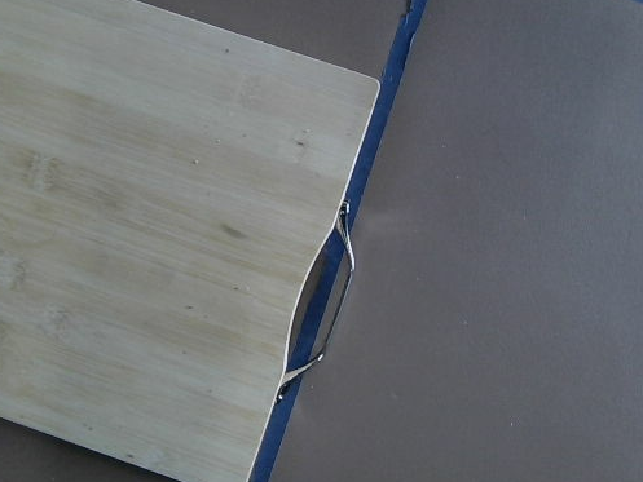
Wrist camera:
Q1. Range to the surface at (256, 197)? Use a full sentence.
A1. Measured from the camera, the surface at (256, 197) is 0.315 m away.

Q2. Determine whether the surface at (575, 477) is positioned at a distance of less than 0.6 m from the camera. Answer yes or no.
A2. yes

Q3. Depth of the surface at (348, 49) from the viewer? Use a full sentence.
A3. Seen from the camera, the surface at (348, 49) lies at a depth of 0.318 m.

